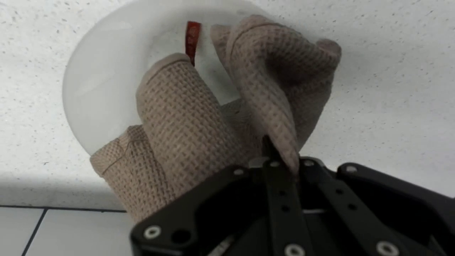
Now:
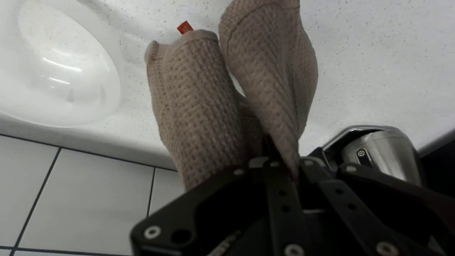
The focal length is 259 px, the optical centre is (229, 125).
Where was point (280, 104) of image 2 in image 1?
moved
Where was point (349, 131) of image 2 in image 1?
out of view
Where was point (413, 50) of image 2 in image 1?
out of view
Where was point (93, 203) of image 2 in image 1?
out of view
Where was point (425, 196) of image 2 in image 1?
on the gripper
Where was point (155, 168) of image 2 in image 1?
hidden
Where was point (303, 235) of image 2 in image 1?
on the gripper
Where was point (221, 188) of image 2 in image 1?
on the gripper
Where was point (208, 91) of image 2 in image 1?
moved
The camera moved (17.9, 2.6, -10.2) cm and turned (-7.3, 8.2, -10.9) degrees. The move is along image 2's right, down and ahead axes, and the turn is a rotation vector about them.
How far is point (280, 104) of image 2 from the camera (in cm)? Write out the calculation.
Same point in image 1: it moved, so can't triangulate
Depth by eye ≈ 13.3 cm
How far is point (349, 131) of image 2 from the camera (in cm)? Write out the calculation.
Same point in image 1: out of view, so can't triangulate
Depth by eye ≈ 55.5 cm
